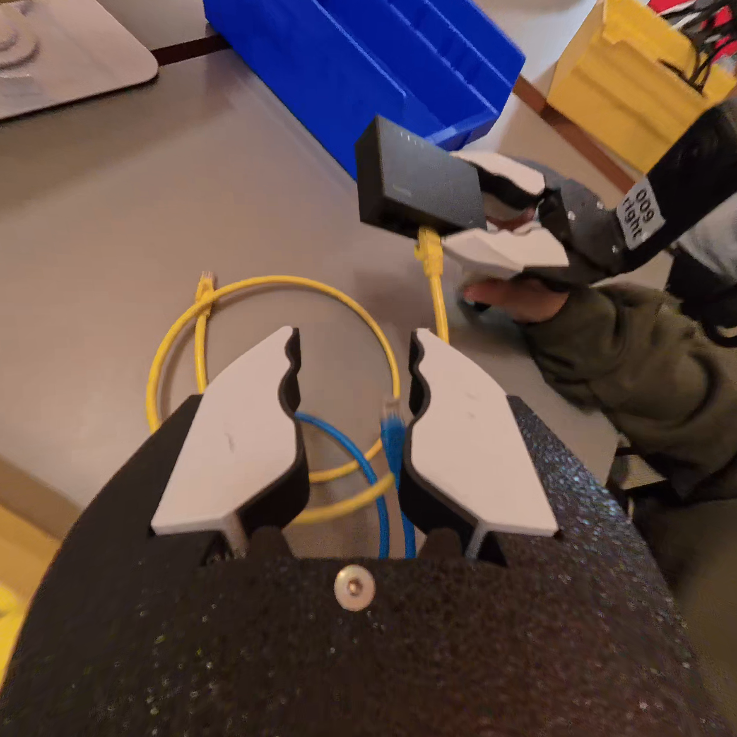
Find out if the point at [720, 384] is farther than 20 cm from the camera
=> yes
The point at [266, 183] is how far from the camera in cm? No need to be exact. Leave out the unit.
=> 30
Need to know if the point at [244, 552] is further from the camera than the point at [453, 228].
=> no
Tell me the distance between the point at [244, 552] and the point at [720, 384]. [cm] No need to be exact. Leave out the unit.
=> 41
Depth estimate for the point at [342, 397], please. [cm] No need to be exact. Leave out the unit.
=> 26
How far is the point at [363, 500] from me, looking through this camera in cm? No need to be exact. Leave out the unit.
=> 20
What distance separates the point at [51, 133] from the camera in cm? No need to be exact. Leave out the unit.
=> 25
